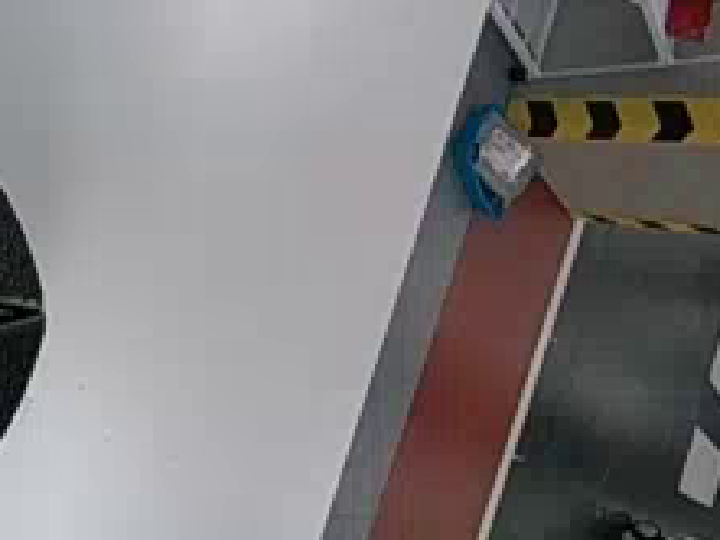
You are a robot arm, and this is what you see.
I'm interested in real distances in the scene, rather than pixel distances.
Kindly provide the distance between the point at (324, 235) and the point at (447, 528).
2329 millimeters.
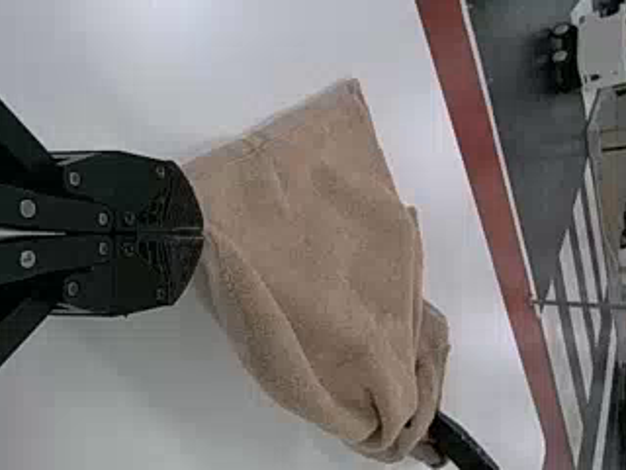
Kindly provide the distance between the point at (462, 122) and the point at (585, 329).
3914 millimeters.
